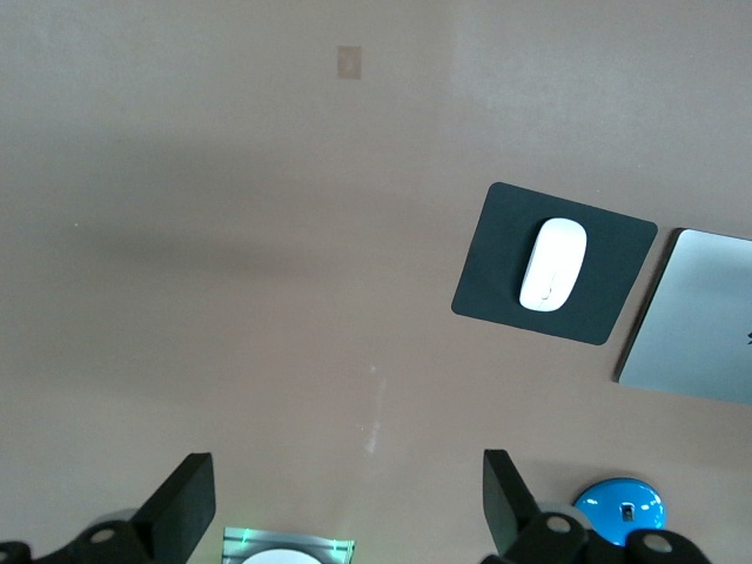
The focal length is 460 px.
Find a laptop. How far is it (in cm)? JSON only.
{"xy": [693, 341], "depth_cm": 57.1}
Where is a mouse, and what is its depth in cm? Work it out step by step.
Location: (557, 255)
Edges: (541, 310), (568, 219)
Span in pixels = √((568 - 541)² + (310 - 219)²) = 95 px
Physical span ≈ 11.0 cm
Distance = focal length · physical span / span in pixels = 460 · 11.0 / 95 = 53.3 cm
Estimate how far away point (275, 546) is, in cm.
68.3
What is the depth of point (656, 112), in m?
0.479
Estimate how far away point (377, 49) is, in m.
0.451
